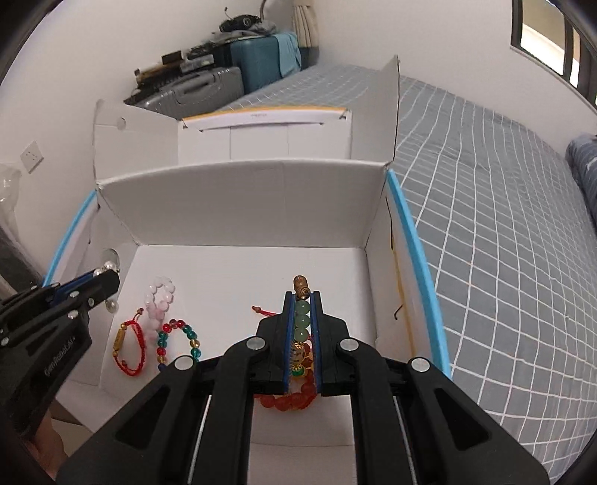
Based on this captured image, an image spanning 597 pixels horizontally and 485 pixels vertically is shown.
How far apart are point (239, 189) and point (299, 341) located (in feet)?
0.511

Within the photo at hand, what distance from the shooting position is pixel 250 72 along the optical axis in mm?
744

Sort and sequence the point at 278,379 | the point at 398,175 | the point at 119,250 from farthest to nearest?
the point at 398,175
the point at 119,250
the point at 278,379

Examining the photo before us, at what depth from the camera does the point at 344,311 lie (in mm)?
228

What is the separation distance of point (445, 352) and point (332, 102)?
2.565ft

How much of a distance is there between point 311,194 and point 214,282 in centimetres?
14.8

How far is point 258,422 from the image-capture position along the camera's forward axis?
0.159m

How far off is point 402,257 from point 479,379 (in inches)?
7.34

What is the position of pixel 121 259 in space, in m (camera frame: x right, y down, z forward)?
(-0.253, 0.023, 0.243)

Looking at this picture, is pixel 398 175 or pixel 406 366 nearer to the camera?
pixel 406 366

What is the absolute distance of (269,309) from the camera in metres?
0.230

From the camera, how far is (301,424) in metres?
0.159

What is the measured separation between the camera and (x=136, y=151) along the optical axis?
0.260 m

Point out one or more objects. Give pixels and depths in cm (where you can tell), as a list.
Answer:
- pale pink bracelet (160, 299)
- red cord bracelet (126, 347)
- red-and-green bead bracelet (179, 339)
- grey checked bed (485, 208): 34.1 cm

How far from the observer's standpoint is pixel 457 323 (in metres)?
0.208

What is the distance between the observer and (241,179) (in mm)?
202

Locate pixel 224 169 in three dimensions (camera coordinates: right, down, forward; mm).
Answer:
(-73, -67, 193)

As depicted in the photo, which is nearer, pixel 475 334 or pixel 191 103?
pixel 475 334
